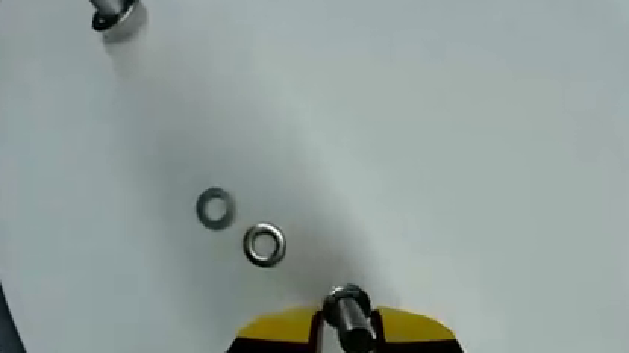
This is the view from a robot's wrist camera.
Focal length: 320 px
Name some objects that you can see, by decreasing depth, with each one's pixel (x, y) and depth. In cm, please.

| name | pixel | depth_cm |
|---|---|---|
| silver metal ring | [215, 193] | 14.2 |
| silver metal ring | [252, 234] | 13.8 |

